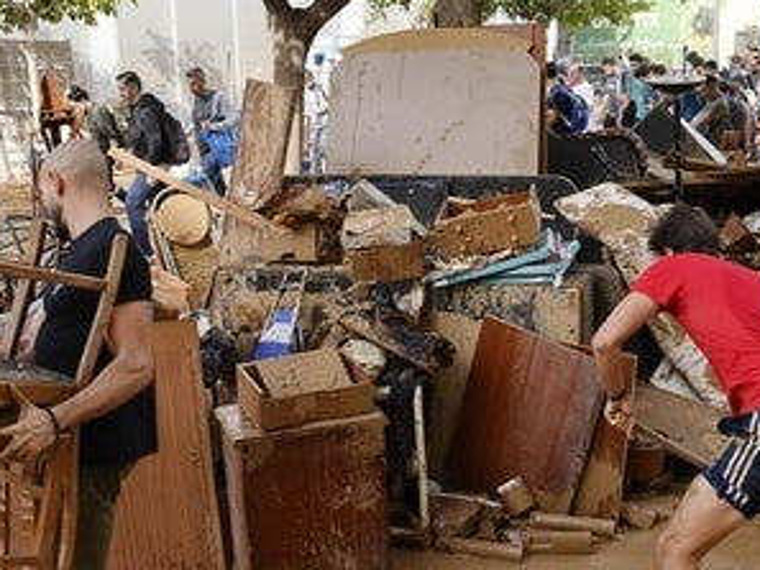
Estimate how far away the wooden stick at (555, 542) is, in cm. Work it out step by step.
Edges: (525, 541), (595, 543)
Actual size ≈ 29.9 cm
Size in pixels = √((595 − 525)² + (543 − 541)²) = 70 px
Focal length ≈ 1140 px
Depth = focal length × actual size ÷ size in pixels = 1140 × 29.9 ÷ 70 = 486.9 cm
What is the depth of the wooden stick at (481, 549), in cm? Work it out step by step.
Edges: (438, 543), (524, 553)
Actual size ≈ 36.9 cm
Size in pixels = √((524 − 438)² + (553 − 543)²) = 87 px
Depth = focal length × actual size ÷ size in pixels = 1140 × 36.9 ÷ 87 = 483.5 cm
